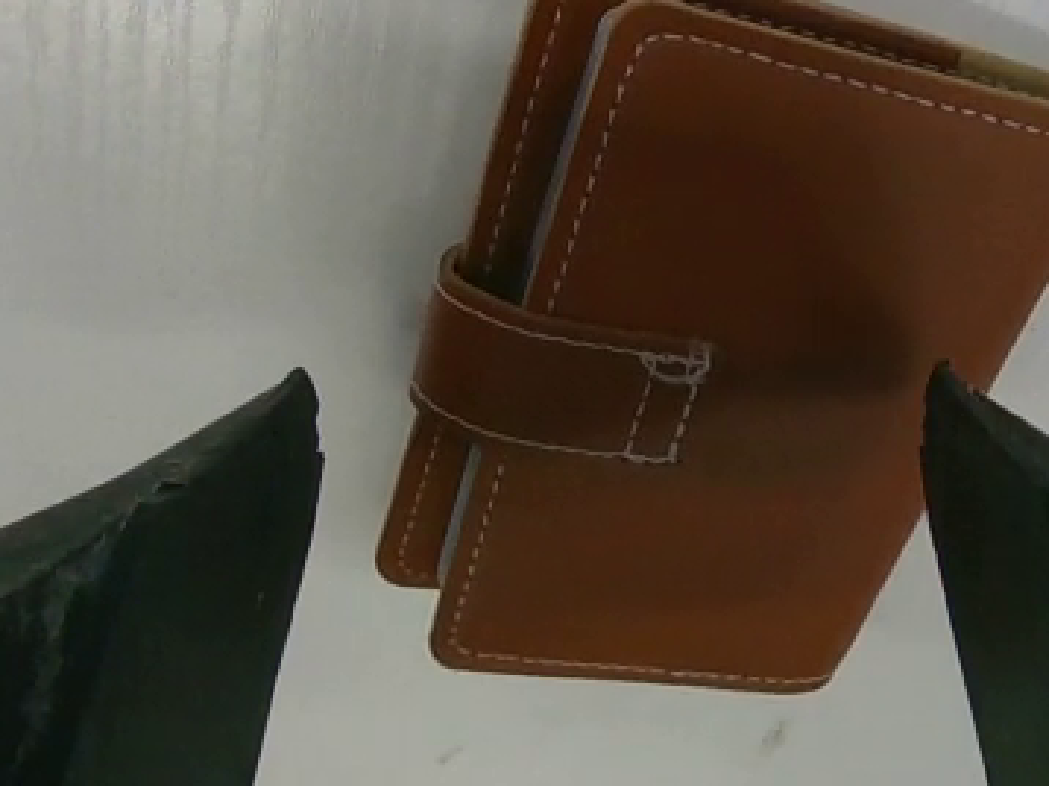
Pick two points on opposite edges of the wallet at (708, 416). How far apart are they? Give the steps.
True span ≈ 10.4 cm
Opposite edges: (619, 677), (847, 12)
Span in the image = √((847 - 619)² + (677 - 12)²) = 703 px
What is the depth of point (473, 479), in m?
0.154
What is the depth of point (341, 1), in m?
0.146
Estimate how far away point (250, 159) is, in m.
0.155
